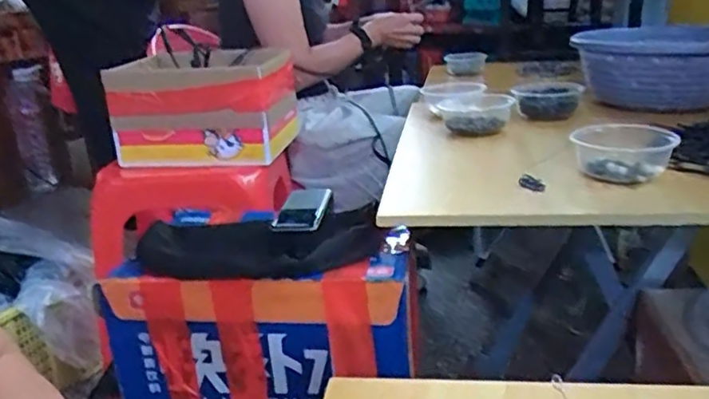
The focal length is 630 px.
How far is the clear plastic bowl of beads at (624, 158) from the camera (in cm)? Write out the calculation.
Endpoints: (568, 137), (680, 137)
Actual size ≈ 13.1 cm
Apparent size = 680 − 568 = 112 px
Depth = focal length × actual size ÷ apparent size = 630 × 13.1 ÷ 112 = 73.7 cm
